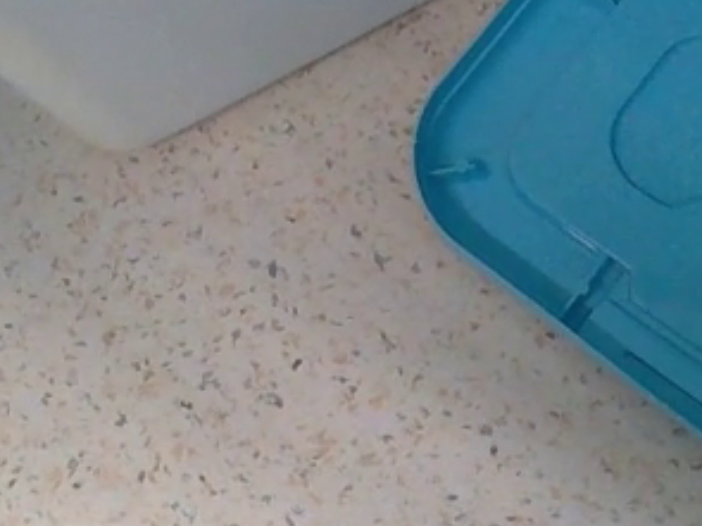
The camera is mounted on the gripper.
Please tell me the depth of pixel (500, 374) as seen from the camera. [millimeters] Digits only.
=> 252
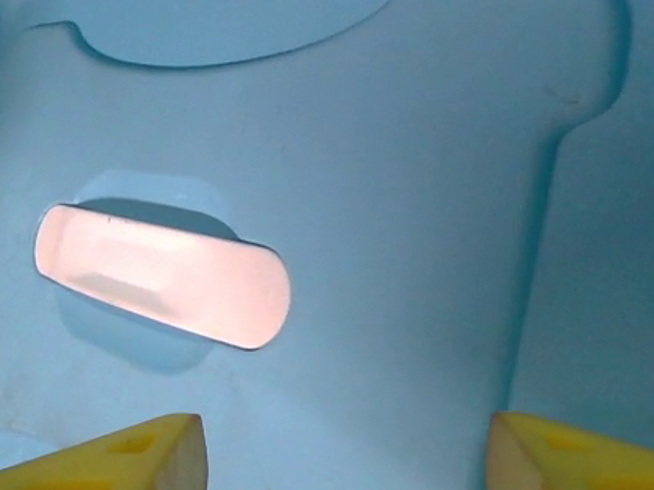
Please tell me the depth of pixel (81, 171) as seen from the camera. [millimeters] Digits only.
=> 201
